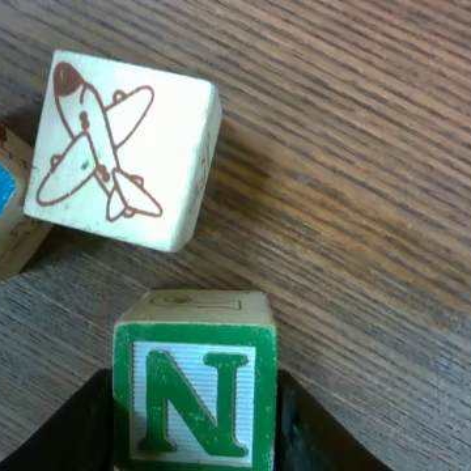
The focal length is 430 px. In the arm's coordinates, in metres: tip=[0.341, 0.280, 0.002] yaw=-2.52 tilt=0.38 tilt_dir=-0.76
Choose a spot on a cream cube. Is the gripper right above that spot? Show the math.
Cream cube: at (128, 115)
Spot straight below the gripper: (192, 389)
Gap right in the picture ≈ -0.009 m
Gap up in the picture ≈ 0.056 m
Picture right, in the arm's axes = (cos(yaw), sin(yaw)) = (cos(-2.52), sin(-2.52)) = (-0.813, -0.582)
Picture up, in the arm's axes = (-sin(yaw), cos(yaw)) = (0.582, -0.813)
Move = gap right × picture right + gap up × picture up = -0.009 × (-0.813, -0.582) + 0.056 × (0.582, -0.813) = (0.040, -0.040) m
Target = tip + move = (0.341, 0.280) + (0.040, -0.040) = (0.381, 0.240) m
Distance to move = √(0.040² + (-0.040)²) = 0.057 m
Lined up (within 0.02 m)? 0.057 ≥ 0.02, so no
